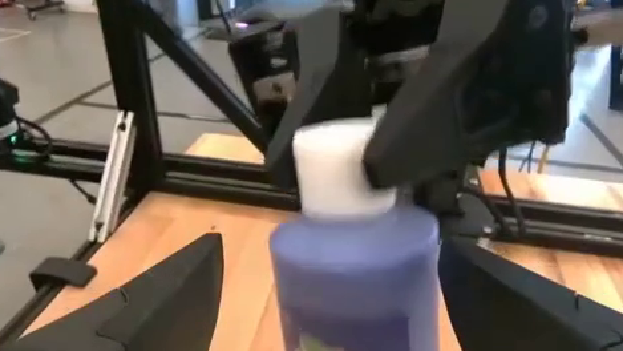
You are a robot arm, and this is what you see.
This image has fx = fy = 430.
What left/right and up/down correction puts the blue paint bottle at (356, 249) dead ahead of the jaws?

4 mm to the right; 7 mm up

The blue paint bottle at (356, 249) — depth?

111 mm

